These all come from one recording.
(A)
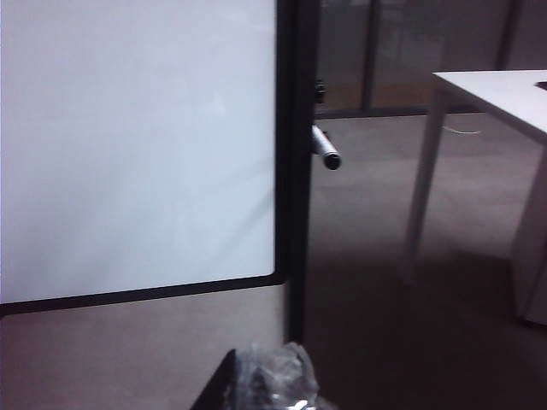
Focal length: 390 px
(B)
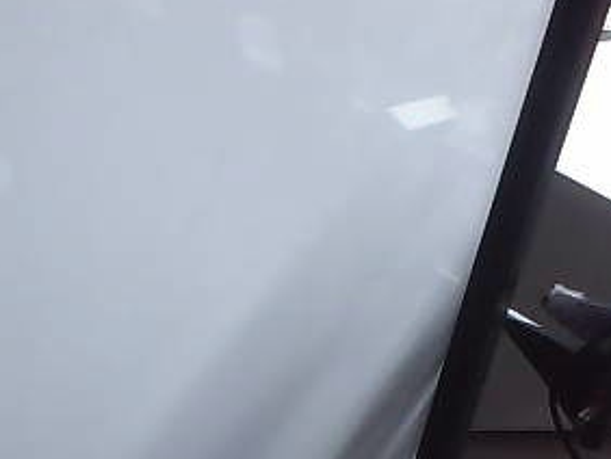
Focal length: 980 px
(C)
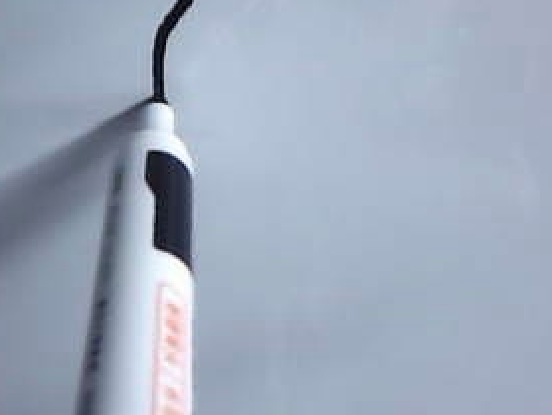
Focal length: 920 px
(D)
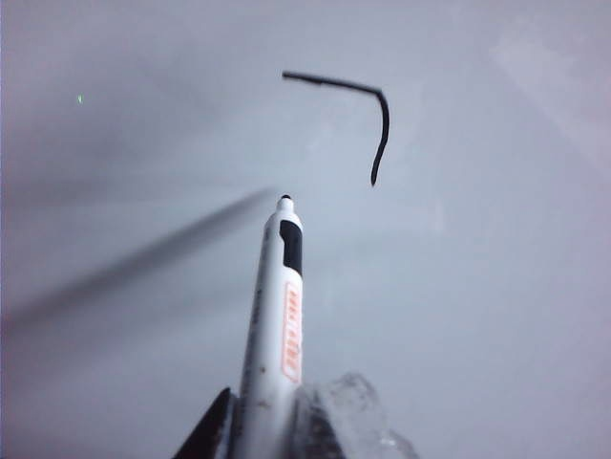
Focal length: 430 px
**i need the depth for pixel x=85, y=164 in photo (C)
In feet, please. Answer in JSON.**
{"result_ft": 0.6}

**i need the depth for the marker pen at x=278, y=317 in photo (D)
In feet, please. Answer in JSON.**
{"result_ft": 0.4}

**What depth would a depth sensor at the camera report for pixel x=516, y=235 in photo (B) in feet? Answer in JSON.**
{"result_ft": 2.1}

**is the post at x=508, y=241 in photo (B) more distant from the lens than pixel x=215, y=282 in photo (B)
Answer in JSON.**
{"result": true}

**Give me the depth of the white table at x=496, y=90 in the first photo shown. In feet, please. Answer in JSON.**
{"result_ft": 3.1}

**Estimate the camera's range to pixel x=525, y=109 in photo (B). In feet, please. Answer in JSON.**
{"result_ft": 2.0}

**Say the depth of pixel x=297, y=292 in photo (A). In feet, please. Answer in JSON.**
{"result_ft": 1.6}

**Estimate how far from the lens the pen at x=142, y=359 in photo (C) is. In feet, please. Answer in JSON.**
{"result_ft": 0.4}

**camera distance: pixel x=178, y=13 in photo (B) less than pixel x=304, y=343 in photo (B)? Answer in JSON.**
{"result": true}

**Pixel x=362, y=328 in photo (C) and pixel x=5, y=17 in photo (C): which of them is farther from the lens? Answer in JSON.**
{"result": "pixel x=362, y=328 in photo (C)"}

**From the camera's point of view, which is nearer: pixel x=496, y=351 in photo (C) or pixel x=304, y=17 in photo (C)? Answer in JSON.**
{"result": "pixel x=304, y=17 in photo (C)"}

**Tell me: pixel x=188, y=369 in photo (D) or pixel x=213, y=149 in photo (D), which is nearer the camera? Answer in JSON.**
{"result": "pixel x=213, y=149 in photo (D)"}

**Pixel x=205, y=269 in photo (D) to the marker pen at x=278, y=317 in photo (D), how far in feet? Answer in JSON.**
{"result_ft": 0.5}

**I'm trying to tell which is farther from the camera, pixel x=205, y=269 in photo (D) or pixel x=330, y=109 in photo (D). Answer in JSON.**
{"result": "pixel x=205, y=269 in photo (D)"}

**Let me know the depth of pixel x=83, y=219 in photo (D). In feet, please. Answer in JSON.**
{"result_ft": 0.8}

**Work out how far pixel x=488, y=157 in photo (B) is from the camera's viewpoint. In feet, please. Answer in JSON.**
{"result_ft": 2.0}

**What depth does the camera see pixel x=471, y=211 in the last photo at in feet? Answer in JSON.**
{"result_ft": 0.7}

